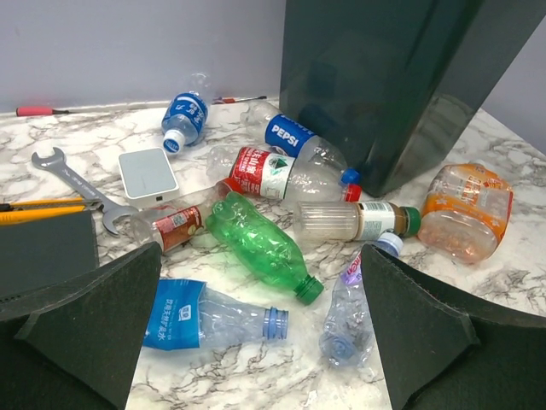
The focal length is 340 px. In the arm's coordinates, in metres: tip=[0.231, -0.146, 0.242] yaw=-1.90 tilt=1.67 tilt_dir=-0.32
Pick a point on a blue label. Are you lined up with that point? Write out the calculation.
Blue label: at (173, 324)
Going straight down, the gripper lands at: (240, 404)
Offset right in the image ≈ -0.068 m
Offset up in the image ≈ 0.053 m
Image right, in the arm's axes = (cos(yaw), sin(yaw)) = (cos(-1.90), sin(-1.90)) = (-0.323, -0.946)
Image up, in the arm's axes = (-sin(yaw), cos(yaw)) = (0.946, -0.323)
Move = offset right * image right + offset up * image up = -0.068 * (-0.323, -0.946) + 0.053 * (0.946, -0.323) = (0.072, 0.047) m
New position = tip + move = (0.231, -0.146) + (0.072, 0.047) = (0.303, -0.099) m
Distance to move = sqrt(0.072^2 + 0.047^2) = 0.086 m
Lined up (within 0.02 m)? 0.086 >= 0.02, so no
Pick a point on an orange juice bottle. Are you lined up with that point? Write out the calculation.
Orange juice bottle: at (467, 208)
Going straight down, the gripper lands at: (240, 404)
Offset right in the image ≈ 0.278 m
Offset up in the image ≈ 0.217 m
Image right, in the arm's axes = (cos(yaw), sin(yaw)) = (cos(-1.90), sin(-1.90)) = (-0.323, -0.946)
Image up, in the arm's axes = (-sin(yaw), cos(yaw)) = (0.946, -0.323)
Move = offset right * image right + offset up * image up = 0.278 * (-0.323, -0.946) + 0.217 * (0.946, -0.323) = (0.115, -0.333) m
New position = tip + move = (0.231, -0.146) + (0.115, -0.333) = (0.346, -0.479) m
Distance to move = sqrt(0.115^2 + (-0.333)^2) = 0.352 m
Lined up (within 0.02 m)? 0.352 >= 0.02, so no
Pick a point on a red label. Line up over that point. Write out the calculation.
Red label: at (177, 228)
Going straight down, the gripper lands at: (240, 404)
Offset right in the image ≈ -0.087 m
Offset up in the image ≈ 0.164 m
Image right, in the arm's axes = (cos(yaw), sin(yaw)) = (cos(-1.90), sin(-1.90)) = (-0.323, -0.946)
Image up, in the arm's axes = (-sin(yaw), cos(yaw)) = (0.946, -0.323)
Move = offset right * image right + offset up * image up = -0.087 * (-0.323, -0.946) + 0.164 * (0.946, -0.323) = (0.183, 0.029) m
New position = tip + move = (0.231, -0.146) + (0.183, 0.029) = (0.414, -0.117) m
Distance to move = sqrt(0.183^2 + 0.029^2) = 0.185 m
Lined up before moving (within 0.02 m)? 0.185 >= 0.02, so no
